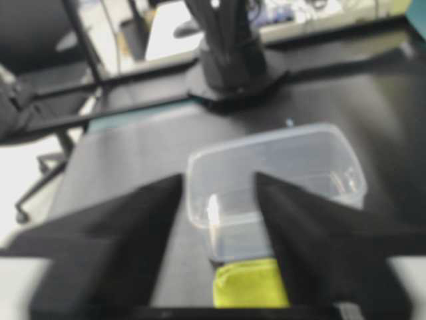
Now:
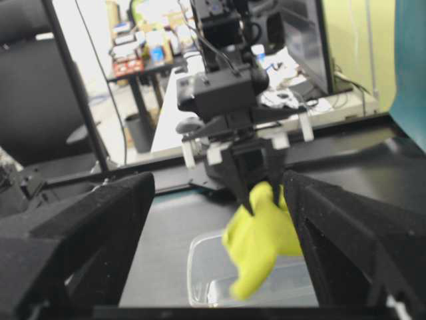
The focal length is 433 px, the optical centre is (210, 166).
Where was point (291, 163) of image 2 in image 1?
[296, 70]
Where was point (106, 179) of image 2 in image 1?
[100, 90]
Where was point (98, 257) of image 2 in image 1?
on the gripper
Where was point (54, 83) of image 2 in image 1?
out of view
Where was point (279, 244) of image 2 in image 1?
moved
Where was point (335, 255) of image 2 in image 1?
on the gripper
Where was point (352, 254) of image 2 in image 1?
on the gripper
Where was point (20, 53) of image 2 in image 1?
out of view
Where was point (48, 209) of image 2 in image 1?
on the gripper
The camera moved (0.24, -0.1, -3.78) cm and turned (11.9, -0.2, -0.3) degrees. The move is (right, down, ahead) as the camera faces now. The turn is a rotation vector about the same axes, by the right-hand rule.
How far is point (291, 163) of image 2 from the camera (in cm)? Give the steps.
Match in image 1: (296, 70)
Lens distortion: small
Corrected for the turn = (296, 70) rotated by (-11.9, 0.2, 0.3) degrees = (296, 162)
Disparity in x = 296 - 291 = 5 px, too small to triangulate
Estimated depth ~ 82.1 cm
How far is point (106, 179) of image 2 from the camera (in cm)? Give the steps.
Match in image 1: (100, 90)
Lens distortion: small
Corrected for the turn = (100, 90) rotated by (-11.9, 0.2, 0.3) degrees = (103, 180)
Disparity in x = 103 - 106 = -3 px, too small to triangulate
Estimated depth ~ 104.1 cm
